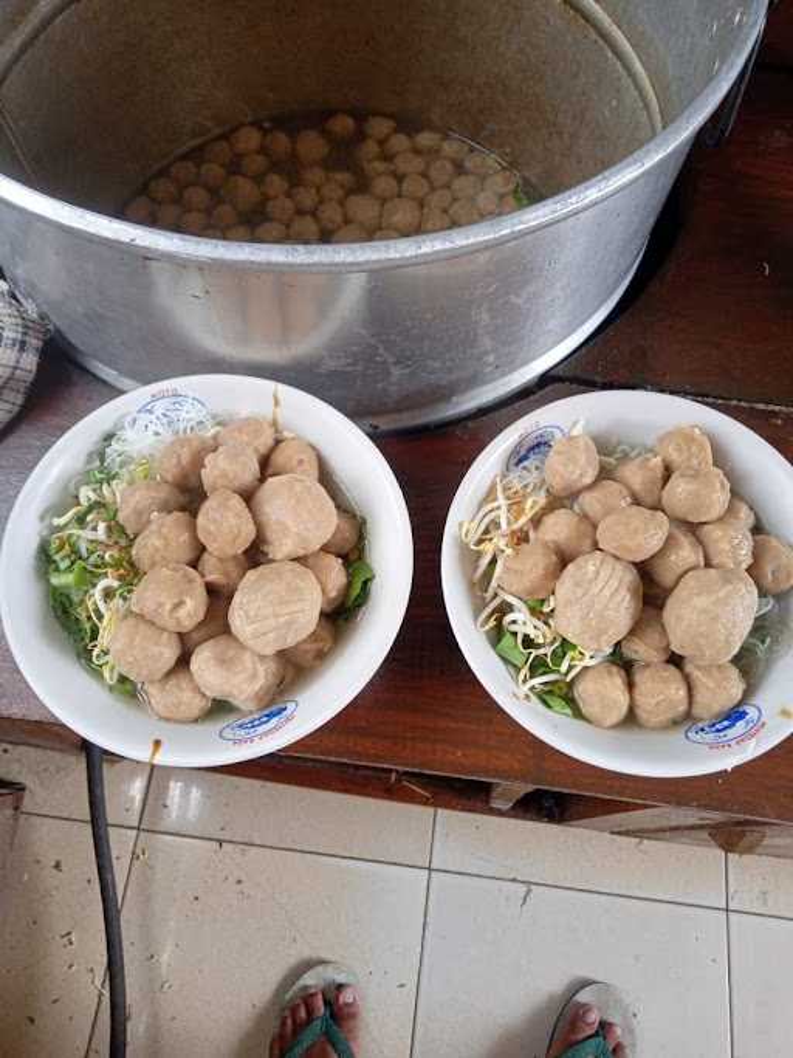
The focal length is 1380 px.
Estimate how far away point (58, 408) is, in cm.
72.6
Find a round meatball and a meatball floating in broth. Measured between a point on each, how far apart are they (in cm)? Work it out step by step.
Round meatball: pixel (710, 614), depth ≈ 61.5 cm
Meatball floating in broth: pixel (293, 516), depth ≈ 62.6 cm
Difference in the image plane ≈ 19.1 cm
Depth difference = 62.6 - 61.5 = 1.1 cm
Distance = √(difference in the image plane² + depth difference²) = √(19.1² + 1.1²) = 19.1 cm
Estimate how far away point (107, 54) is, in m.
0.821
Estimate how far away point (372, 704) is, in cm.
67.2
